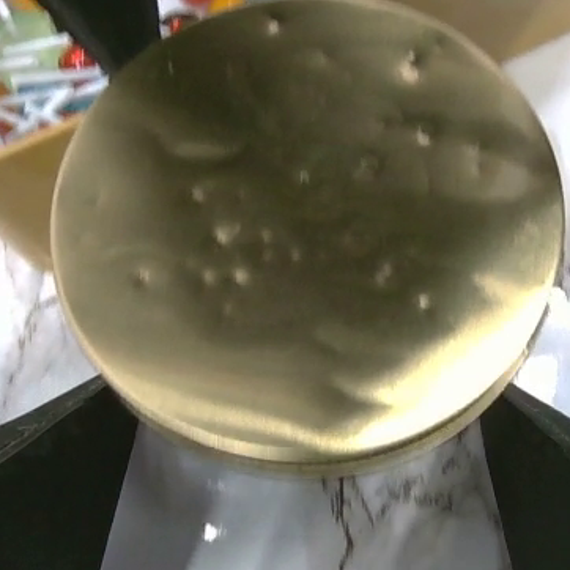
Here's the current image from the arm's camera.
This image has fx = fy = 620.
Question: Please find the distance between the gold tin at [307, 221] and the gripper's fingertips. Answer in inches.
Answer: 2.5 in

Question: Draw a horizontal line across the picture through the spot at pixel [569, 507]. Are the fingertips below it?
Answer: no

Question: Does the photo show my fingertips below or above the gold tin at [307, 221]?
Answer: below

